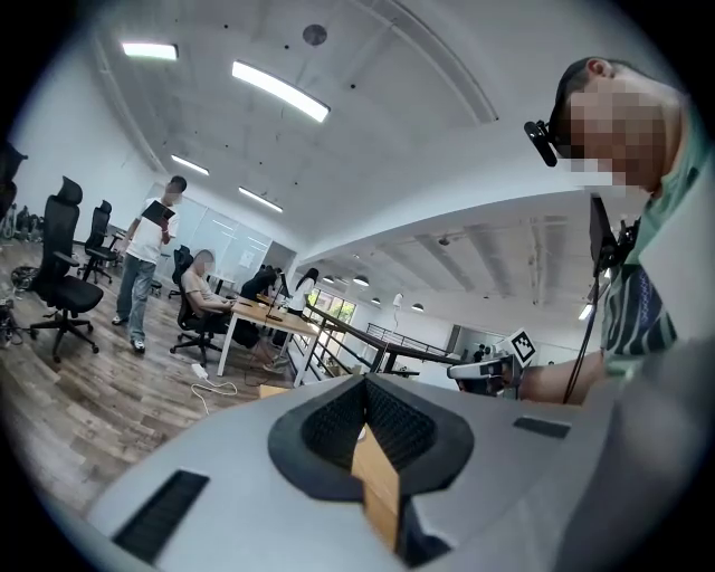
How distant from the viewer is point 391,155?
2.294 meters

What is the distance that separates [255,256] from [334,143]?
3.690 meters

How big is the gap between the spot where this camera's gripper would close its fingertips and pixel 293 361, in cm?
279.4

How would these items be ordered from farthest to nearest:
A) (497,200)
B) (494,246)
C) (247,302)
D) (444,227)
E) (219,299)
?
(494,246) → (247,302) → (219,299) → (444,227) → (497,200)

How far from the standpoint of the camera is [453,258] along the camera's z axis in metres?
4.773

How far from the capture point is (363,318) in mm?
8276

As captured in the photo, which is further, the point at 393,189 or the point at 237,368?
the point at 393,189

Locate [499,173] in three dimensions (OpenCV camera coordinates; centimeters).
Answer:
(107.6, -89.5, 93.3)

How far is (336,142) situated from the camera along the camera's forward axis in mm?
2337

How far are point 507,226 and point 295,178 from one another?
189.99 inches

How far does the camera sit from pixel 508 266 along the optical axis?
140.78 inches

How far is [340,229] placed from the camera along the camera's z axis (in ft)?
11.017

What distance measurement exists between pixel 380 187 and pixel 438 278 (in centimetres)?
480.6

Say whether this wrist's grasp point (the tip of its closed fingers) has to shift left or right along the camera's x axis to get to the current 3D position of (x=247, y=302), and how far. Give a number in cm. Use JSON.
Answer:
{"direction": "left", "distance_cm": 153.7}

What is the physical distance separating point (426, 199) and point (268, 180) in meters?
4.629

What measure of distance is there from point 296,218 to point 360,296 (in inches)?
175.12

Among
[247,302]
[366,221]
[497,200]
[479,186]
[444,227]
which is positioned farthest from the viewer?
[366,221]

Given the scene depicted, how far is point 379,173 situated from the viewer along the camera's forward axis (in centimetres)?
276.9

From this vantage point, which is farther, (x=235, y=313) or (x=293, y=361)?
(x=293, y=361)

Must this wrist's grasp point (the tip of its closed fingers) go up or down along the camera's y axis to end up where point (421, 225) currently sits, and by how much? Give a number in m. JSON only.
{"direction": "up", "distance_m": 0.666}

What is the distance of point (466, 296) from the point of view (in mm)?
6251

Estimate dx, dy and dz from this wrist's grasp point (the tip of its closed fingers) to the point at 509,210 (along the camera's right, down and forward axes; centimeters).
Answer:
(102.3, -59.7, 77.0)

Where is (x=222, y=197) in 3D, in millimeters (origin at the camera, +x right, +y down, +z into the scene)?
(-3994, -2661, 3719)

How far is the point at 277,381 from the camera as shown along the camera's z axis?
1821 millimetres

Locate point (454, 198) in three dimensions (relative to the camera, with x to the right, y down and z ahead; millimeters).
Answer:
(794, -775, 1233)

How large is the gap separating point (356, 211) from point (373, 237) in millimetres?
1212

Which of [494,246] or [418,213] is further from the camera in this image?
[494,246]
